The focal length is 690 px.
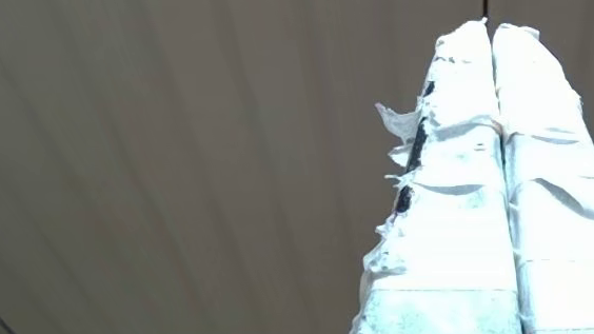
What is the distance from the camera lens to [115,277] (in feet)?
2.03

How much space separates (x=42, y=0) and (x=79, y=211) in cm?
19.3

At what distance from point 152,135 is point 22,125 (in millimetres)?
81

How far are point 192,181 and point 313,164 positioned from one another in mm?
88

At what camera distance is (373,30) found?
38.7 centimetres

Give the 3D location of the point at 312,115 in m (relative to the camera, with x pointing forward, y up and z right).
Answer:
(0.446, 0.033, 0.011)

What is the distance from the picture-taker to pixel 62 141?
490 mm

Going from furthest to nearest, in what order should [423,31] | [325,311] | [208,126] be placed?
[325,311] → [208,126] → [423,31]

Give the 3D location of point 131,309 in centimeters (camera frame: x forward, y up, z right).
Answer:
(66.2, -12.2, -14.0)

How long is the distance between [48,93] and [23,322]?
1.025ft

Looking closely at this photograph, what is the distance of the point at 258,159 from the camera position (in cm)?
48.4

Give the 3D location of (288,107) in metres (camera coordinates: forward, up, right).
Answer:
(0.443, 0.037, -0.004)

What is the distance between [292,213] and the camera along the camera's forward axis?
0.53 meters

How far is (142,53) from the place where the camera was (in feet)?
1.38

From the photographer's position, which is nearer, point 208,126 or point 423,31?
point 423,31

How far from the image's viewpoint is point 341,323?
655mm

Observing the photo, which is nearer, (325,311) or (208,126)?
(208,126)

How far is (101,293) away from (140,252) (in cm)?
8.1

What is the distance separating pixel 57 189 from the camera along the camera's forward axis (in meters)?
0.53

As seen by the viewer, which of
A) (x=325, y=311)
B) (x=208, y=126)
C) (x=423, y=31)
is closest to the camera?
(x=423, y=31)

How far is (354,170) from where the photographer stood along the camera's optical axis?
483mm

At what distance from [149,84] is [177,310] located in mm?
277
